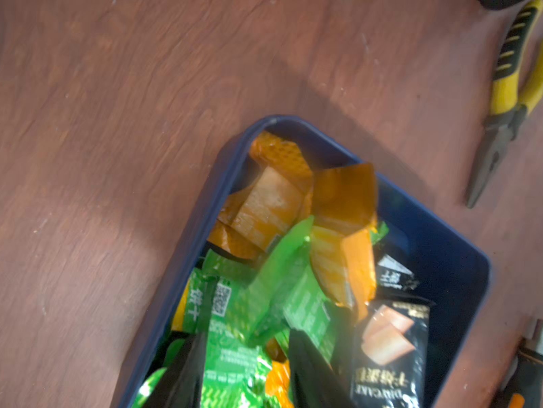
Looking at the surface at [7, 28] and the surface at [471, 392], the one further back is the surface at [471, 392].
The distance of the surface at [388, 43] from the surface at [471, 392] is about 356 millimetres.
From the viewpoint of this photo, the surface at [388, 43] is 182 millimetres away.
The surface at [226, 387] and the surface at [138, 38] sit about 185 millimetres from each other.
The surface at [7, 28] and the surface at [262, 147] sit about 135 millimetres from each other.
In this image, the depth of the surface at [138, 38] is roughly 121 millimetres.
In camera coordinates, the surface at [226, 387] has a depth of 121 millimetres.
